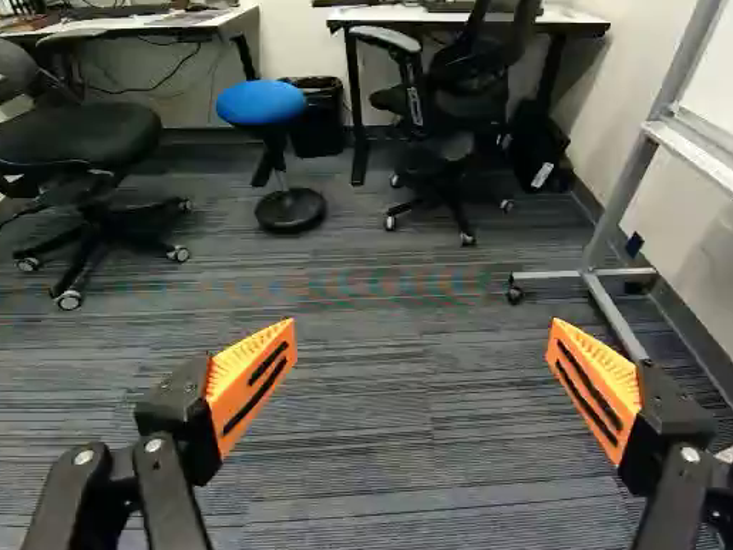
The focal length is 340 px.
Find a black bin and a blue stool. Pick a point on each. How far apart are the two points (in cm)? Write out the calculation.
Black bin: at (322, 100), depth ≈ 188.7 cm
Blue stool: at (259, 107), depth ≈ 117.7 cm
Offset in the image plane ≈ 34.3 cm
Depth offset = 188.7 − 117.7 = 71.0 cm
Distance = √(offset in the image plane² + depth offset²) = √(34.3² + 71.0²) = 78.9 cm
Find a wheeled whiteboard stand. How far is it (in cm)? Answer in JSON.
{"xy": [676, 130], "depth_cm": 79.9}
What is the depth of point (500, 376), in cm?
105.1
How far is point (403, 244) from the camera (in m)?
1.520
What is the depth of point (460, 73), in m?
1.154
